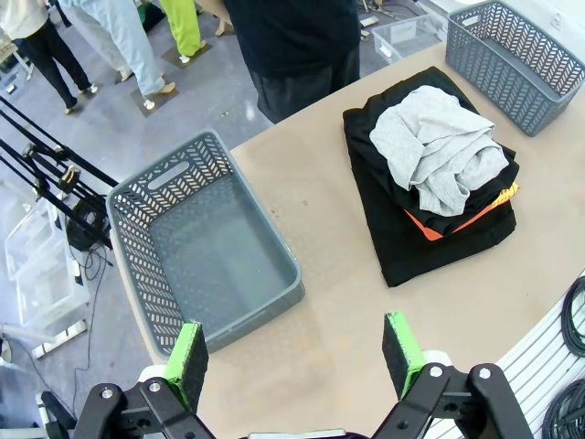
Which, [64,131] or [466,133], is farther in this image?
[64,131]

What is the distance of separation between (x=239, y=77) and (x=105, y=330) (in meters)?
1.72

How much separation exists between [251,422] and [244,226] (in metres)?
0.33

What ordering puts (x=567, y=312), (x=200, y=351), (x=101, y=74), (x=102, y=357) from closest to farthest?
1. (x=200, y=351)
2. (x=567, y=312)
3. (x=102, y=357)
4. (x=101, y=74)

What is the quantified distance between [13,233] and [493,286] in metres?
2.58

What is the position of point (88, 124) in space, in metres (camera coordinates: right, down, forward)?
(-1.574, -0.744, 2.155)

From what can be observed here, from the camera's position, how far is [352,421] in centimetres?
42.5

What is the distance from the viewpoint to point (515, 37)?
23.36 inches

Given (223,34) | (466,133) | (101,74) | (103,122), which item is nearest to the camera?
(466,133)

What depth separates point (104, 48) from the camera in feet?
6.32

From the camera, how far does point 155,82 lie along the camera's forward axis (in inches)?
75.61

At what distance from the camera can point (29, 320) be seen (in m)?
1.44

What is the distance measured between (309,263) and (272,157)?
0.727 ft

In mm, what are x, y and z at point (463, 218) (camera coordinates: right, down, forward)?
(243, -4, 423)

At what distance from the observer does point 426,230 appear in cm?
43.7

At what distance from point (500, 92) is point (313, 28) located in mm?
444

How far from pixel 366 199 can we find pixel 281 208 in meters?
0.15

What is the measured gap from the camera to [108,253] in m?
1.65

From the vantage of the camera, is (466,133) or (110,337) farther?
(110,337)

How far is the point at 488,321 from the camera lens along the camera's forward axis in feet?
1.45

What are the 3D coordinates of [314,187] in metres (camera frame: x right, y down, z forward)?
(0.042, -0.060, 0.585)

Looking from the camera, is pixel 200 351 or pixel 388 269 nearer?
pixel 200 351

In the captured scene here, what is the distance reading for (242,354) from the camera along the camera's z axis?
49.2 cm
